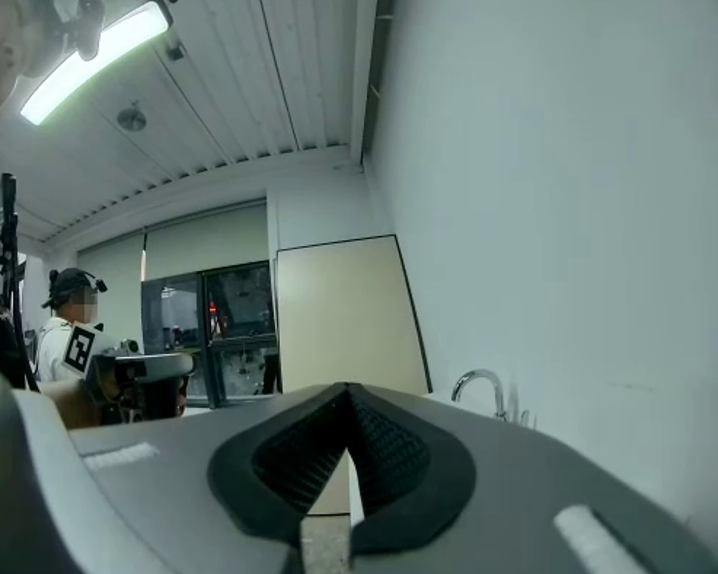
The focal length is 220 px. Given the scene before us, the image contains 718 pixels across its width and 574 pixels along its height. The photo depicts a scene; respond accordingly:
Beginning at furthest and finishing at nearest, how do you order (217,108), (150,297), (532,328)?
(150,297)
(217,108)
(532,328)

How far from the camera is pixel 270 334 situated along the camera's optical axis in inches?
82.20

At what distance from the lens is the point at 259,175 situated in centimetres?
197.1

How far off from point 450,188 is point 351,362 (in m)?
1.059

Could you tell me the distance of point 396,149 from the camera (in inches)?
48.03

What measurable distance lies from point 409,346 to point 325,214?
1.352 m

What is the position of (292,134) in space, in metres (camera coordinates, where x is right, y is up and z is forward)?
(-0.616, 1.403, 1.716)

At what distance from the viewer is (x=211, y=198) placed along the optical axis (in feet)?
6.416

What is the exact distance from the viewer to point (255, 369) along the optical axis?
206.9 cm

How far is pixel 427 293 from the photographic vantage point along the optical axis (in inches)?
46.11

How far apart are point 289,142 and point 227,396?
8.816ft

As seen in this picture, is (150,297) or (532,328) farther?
(150,297)

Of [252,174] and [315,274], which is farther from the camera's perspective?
[252,174]

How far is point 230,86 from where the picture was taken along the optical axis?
3.512 feet

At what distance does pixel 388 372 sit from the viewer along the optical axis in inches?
50.07

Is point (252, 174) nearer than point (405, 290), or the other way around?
point (405, 290)

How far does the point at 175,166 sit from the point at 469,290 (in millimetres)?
2733

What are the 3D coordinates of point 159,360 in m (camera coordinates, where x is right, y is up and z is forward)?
(-0.221, -0.085, 0.188)

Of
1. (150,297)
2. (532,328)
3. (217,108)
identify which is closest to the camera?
(532,328)

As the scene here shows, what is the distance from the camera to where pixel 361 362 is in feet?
4.234

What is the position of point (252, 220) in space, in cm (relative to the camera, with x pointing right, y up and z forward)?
(-113.3, 70.1, 213.4)

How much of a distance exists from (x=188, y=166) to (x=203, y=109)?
78.5cm

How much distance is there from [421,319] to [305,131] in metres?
1.888
